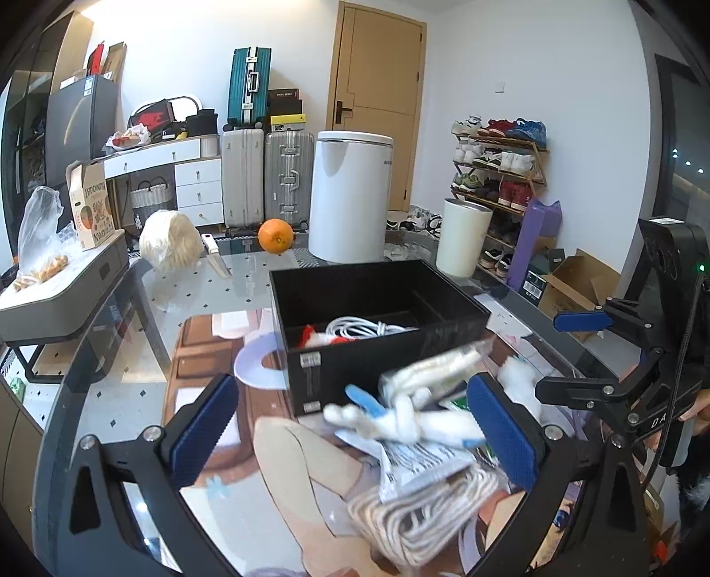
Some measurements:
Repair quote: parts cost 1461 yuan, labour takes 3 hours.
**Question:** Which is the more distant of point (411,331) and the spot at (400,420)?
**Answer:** point (411,331)

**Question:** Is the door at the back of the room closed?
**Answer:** Yes

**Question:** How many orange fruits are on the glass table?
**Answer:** One

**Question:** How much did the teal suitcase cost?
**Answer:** Can't tell from the photo

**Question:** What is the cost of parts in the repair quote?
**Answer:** 1461 yuan

